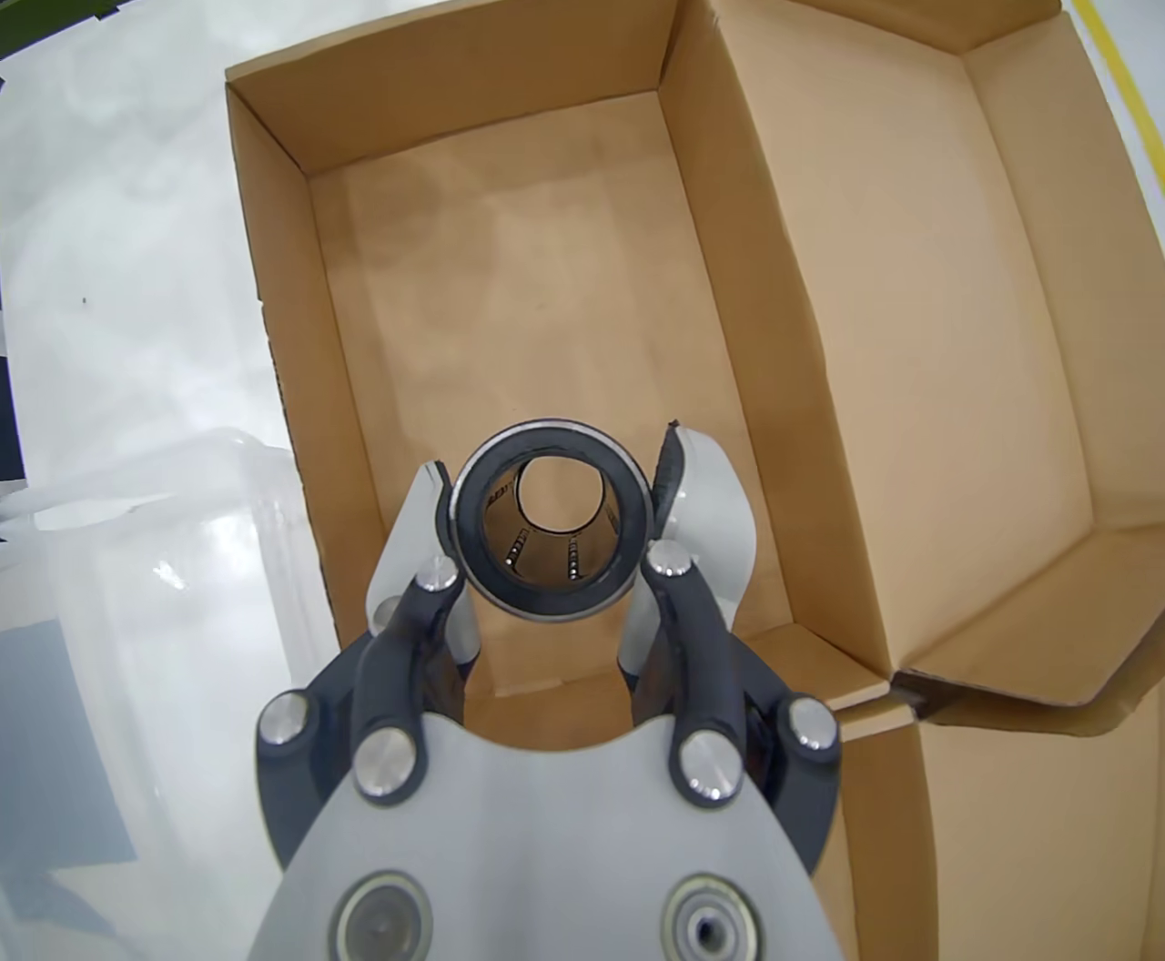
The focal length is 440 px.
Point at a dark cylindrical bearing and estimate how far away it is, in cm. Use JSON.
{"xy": [535, 571], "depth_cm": 10.5}
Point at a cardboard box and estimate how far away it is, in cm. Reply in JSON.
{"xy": [863, 241], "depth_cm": 17.9}
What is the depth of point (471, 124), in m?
0.23
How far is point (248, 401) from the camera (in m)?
0.24
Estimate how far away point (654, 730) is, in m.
0.06
